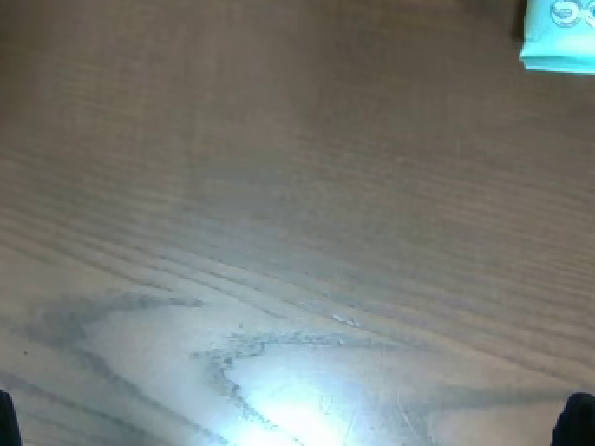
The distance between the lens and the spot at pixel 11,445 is 3.9 in.
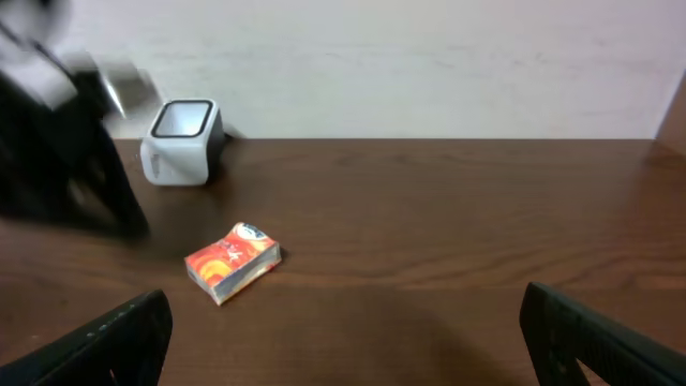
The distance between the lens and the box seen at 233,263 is 11.9 in.
